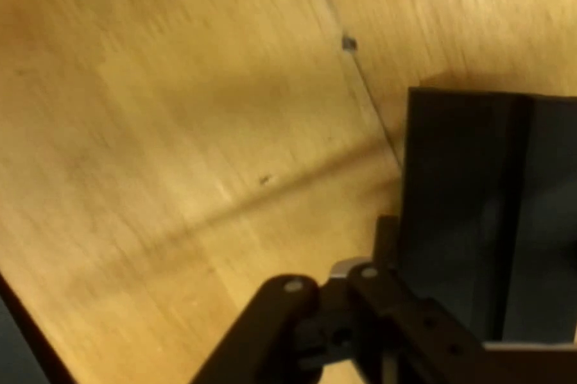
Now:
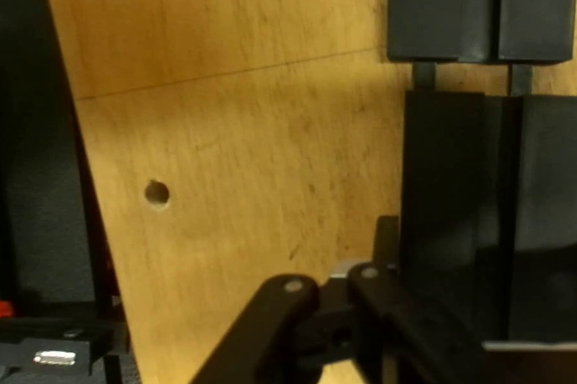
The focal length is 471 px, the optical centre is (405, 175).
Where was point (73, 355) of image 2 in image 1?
out of view
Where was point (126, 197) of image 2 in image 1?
out of view
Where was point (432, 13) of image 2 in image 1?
out of view
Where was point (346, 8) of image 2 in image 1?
out of view
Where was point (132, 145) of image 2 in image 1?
out of view
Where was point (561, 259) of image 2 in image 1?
moved
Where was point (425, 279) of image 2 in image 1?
moved
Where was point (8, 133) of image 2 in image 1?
out of view
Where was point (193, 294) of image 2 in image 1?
out of view
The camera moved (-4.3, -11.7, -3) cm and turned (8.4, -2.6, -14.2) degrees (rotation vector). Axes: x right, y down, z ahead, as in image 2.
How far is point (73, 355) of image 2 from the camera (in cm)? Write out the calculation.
Same point in image 1: out of view, so can't triangulate
Depth by eye ~ 23.0 cm
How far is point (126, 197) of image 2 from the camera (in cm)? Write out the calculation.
Same point in image 1: out of view, so can't triangulate
Depth by eye ~ 18.3 cm
